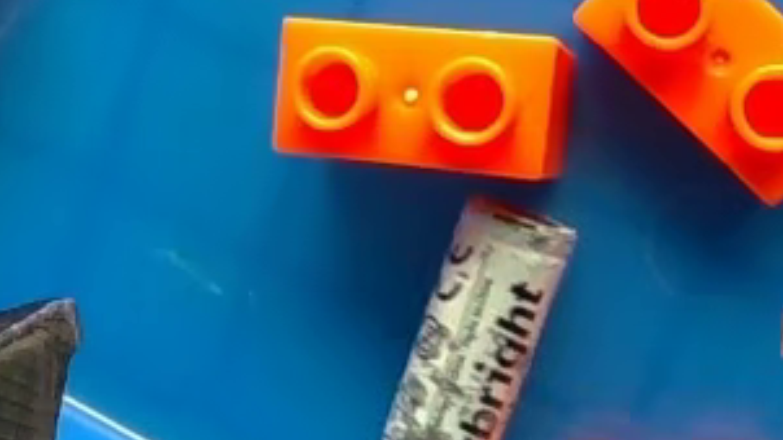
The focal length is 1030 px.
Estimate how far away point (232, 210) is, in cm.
14.8
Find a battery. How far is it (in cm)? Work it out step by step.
Pixel: (506, 262)
Edges: (405, 375), (509, 414)
Size in pixels = √((509 - 405)² + (414 - 375)²) = 111 px
True size ≈ 1.4 cm
Distance = focal length · true size / size in pixels = 1030 · 1.4 / 111 = 13.0 cm
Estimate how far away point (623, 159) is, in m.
0.131
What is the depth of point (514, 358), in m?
0.130
